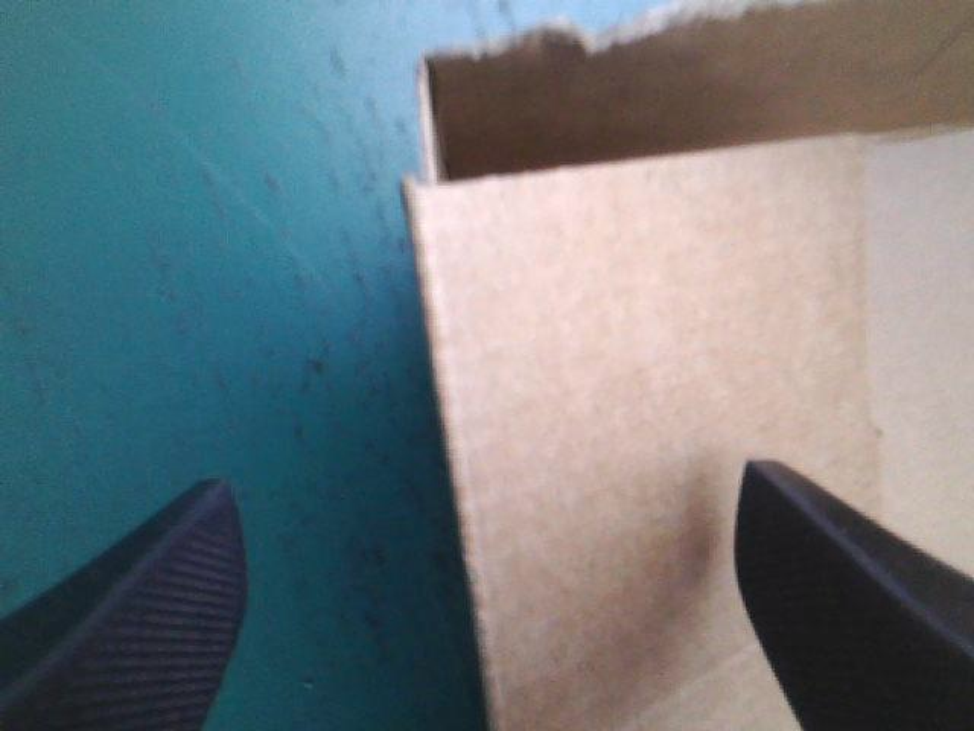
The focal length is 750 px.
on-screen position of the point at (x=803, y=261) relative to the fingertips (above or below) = above
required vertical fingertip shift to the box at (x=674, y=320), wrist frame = up: 31 mm
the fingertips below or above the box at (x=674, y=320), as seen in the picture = below
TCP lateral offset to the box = right: 29 mm
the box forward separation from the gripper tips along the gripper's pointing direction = 9 mm
